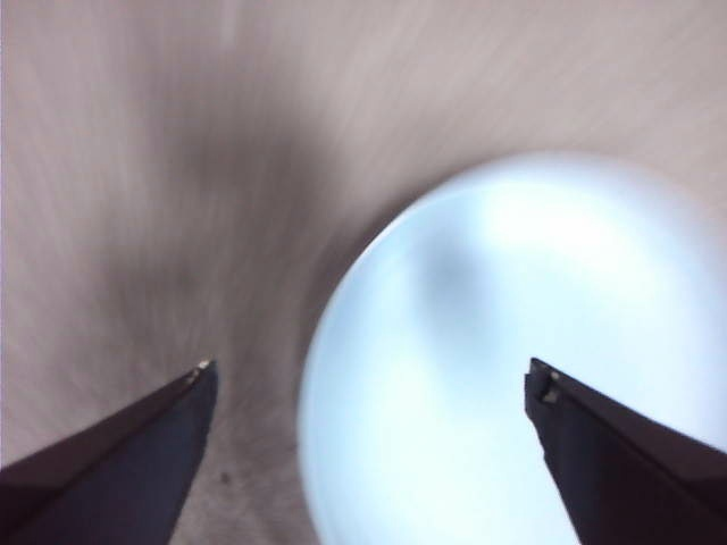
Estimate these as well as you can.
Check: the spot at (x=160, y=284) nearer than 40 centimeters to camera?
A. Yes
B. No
A. Yes
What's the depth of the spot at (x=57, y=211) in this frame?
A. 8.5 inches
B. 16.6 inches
A. 8.5 inches
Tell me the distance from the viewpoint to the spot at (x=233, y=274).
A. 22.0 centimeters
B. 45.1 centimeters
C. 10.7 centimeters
A. 22.0 centimeters
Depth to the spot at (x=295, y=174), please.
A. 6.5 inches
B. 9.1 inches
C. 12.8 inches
B. 9.1 inches
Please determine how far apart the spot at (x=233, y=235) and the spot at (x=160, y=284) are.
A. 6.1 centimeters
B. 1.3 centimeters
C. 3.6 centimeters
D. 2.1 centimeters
C. 3.6 centimeters
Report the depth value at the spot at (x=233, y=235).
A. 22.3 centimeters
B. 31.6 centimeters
A. 22.3 centimeters
